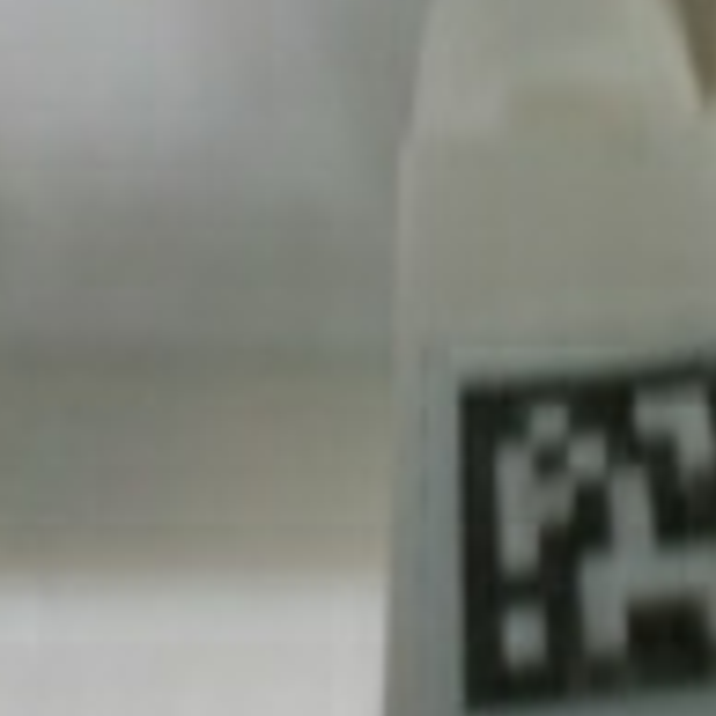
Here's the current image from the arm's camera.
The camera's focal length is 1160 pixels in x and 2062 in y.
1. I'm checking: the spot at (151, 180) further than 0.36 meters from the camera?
nope
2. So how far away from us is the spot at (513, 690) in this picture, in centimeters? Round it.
Looks like 6 centimeters.
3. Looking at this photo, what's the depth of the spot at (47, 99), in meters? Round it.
Close to 0.14 meters.
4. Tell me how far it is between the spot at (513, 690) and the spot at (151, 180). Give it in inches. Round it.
4 inches
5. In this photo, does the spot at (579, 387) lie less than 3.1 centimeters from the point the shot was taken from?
nope
